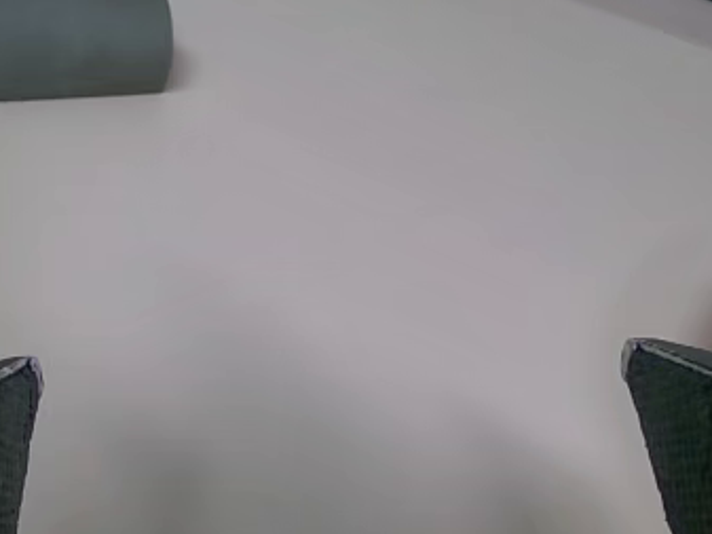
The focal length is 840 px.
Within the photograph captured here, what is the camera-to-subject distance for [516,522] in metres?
0.148

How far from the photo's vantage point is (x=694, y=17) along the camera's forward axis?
1.483 feet

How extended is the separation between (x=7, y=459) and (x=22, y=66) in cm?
19.0

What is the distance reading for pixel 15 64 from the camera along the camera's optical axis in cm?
24.3

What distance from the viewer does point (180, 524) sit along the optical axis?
5.43 inches

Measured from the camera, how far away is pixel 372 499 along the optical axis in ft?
0.502

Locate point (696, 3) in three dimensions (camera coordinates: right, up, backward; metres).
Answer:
(0.176, 0.137, -0.473)

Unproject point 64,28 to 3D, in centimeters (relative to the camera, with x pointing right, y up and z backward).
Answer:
(-8.7, 7.1, -24.6)

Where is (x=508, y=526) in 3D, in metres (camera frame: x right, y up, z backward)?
(0.027, -0.046, -0.147)

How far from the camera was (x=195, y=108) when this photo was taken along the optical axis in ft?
0.887

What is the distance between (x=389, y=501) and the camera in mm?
153

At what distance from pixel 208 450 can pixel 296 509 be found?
0.020 metres

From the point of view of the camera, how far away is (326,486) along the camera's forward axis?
0.504 feet

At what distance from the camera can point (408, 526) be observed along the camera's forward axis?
0.148 m
